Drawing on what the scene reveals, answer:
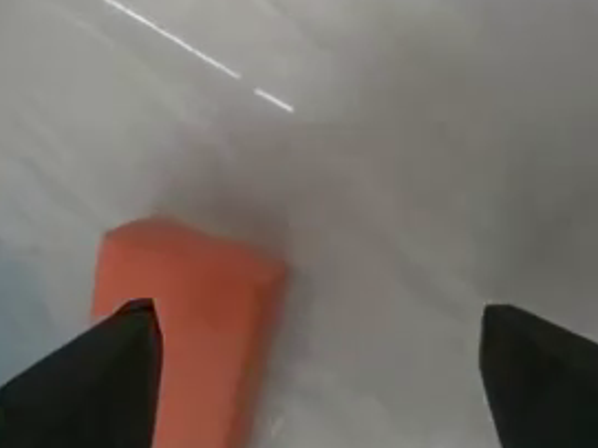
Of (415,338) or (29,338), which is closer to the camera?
(415,338)

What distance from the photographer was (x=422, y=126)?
12.1 centimetres

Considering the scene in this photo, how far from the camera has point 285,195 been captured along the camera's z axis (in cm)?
13.0

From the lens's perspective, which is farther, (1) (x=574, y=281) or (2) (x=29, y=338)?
(2) (x=29, y=338)

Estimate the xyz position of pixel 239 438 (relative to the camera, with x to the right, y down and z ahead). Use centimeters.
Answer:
(-1.1, 4.0, 13.3)

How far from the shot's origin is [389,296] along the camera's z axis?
0.425 ft

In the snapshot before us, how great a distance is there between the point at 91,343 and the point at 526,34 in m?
0.081

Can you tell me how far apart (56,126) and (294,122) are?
0.049 m

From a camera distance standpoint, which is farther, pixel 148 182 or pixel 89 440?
pixel 148 182

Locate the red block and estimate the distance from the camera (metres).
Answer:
(182,396), 0.124 metres

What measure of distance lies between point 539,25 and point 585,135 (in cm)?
1.9

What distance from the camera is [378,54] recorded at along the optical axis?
0.121 meters

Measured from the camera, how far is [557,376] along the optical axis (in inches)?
3.39

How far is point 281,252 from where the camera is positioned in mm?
133

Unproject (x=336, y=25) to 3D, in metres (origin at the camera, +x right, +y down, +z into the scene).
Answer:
(0.006, -0.034, 0.121)

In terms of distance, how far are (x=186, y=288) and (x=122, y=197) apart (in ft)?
0.096

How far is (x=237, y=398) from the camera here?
123 mm

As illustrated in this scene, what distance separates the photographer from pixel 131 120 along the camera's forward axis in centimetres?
13.4
